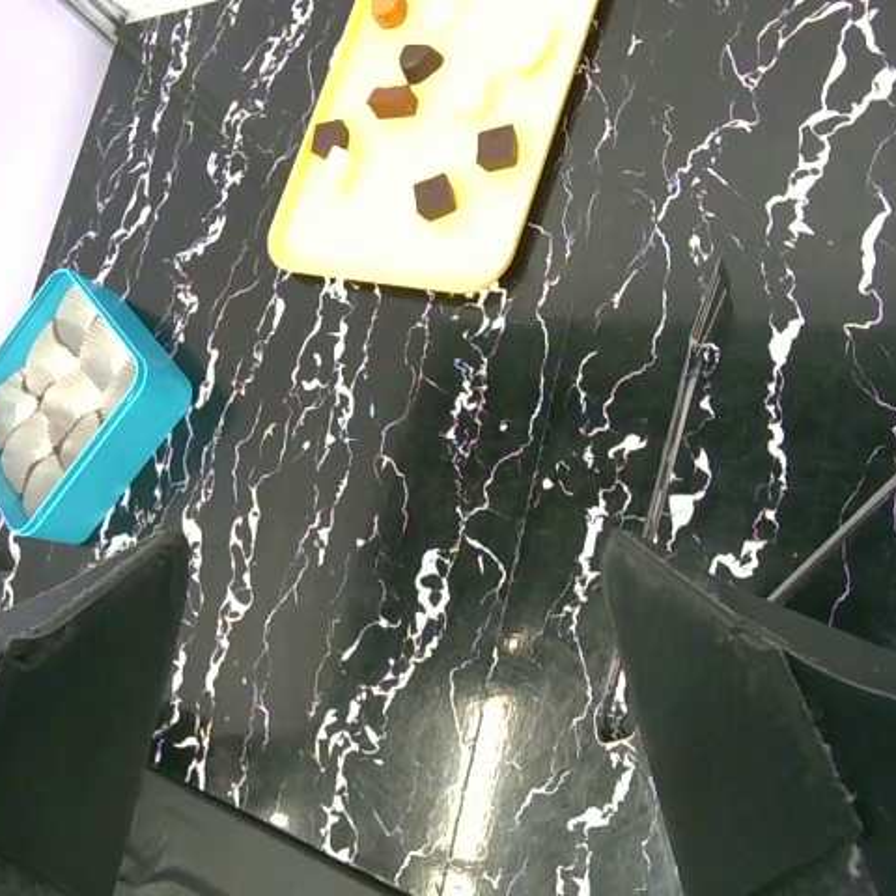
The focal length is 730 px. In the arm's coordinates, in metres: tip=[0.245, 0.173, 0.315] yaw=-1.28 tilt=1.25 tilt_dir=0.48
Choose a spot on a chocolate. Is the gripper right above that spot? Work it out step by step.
Chocolate: pixel (434, 195)
Spot straight below the gripper: (665, 646)
Error right in the picture ≈ -0.117 m
Error up in the picture ≈ 0.317 m
Picture right, in the arm's axes = (cos(yaw), sin(yaw)) = (cos(-1.28), sin(-1.28)) = (0.287, -0.958)
Picture up, in the arm's axes = (-sin(yaw), cos(yaw)) = (0.958, 0.287)
Move = error right × picture right + error up × picture up = -0.117 × (0.287, -0.958) + 0.317 × (0.958, 0.287) = (0.270, 0.203) m
New position = tip + move = (0.245, 0.173) + (0.270, 0.203) = (0.515, 0.376) m
Distance to move = √(0.270² + 0.203²) = 0.338 m
Lined up (within 0.02 m)? 0.338 ≥ 0.02, so no
